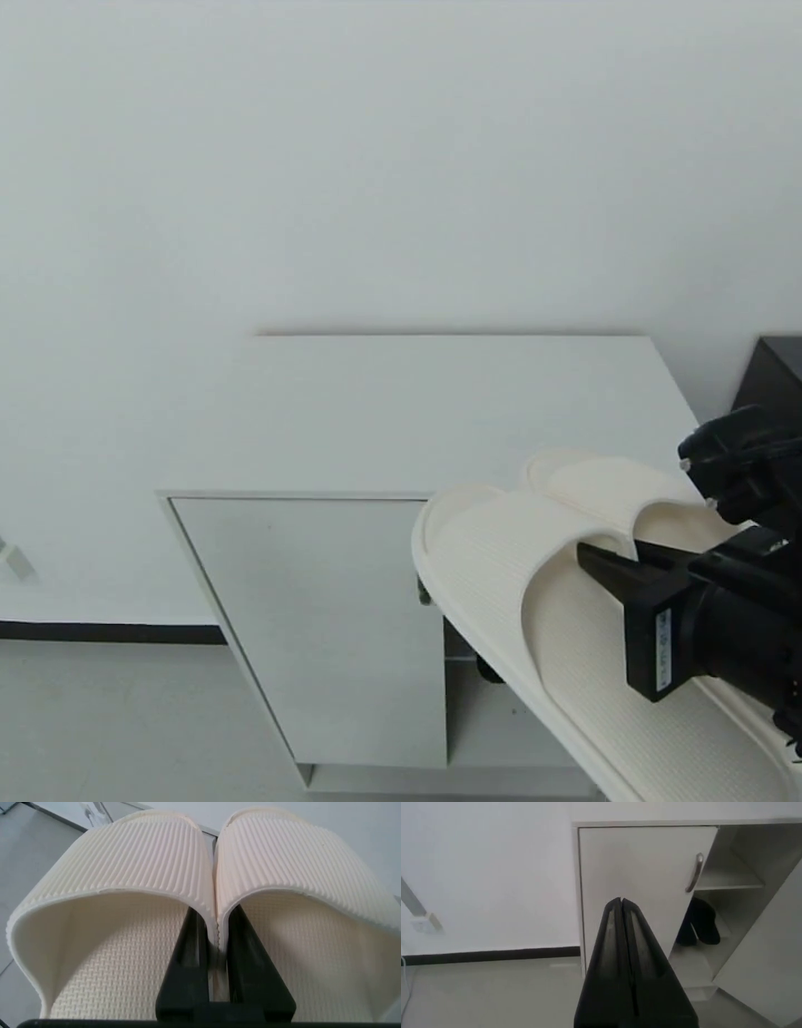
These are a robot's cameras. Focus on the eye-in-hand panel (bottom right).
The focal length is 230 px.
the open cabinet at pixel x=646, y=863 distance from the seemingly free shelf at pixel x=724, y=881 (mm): 311
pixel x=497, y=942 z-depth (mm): 979
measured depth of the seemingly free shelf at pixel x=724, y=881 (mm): 620
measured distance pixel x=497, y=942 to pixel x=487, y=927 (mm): 99
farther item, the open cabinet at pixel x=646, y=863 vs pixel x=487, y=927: pixel x=487, y=927
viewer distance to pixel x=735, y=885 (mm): 618
